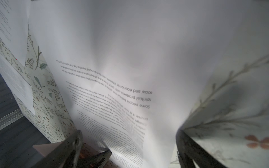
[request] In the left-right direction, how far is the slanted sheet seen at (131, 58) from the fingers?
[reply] right 0.2 cm
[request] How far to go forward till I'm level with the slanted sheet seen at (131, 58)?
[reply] 1.8 cm
